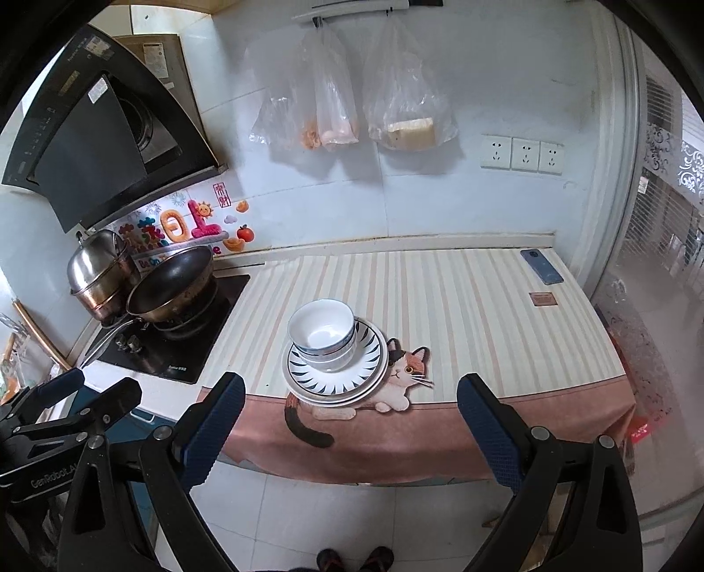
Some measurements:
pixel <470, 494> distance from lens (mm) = 839
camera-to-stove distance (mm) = 624
